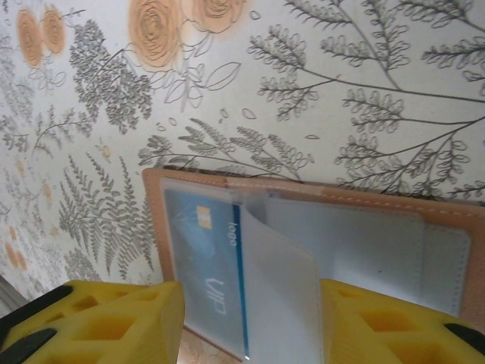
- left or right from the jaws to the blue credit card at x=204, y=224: Left.
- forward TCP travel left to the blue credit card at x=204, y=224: 5.2 cm.
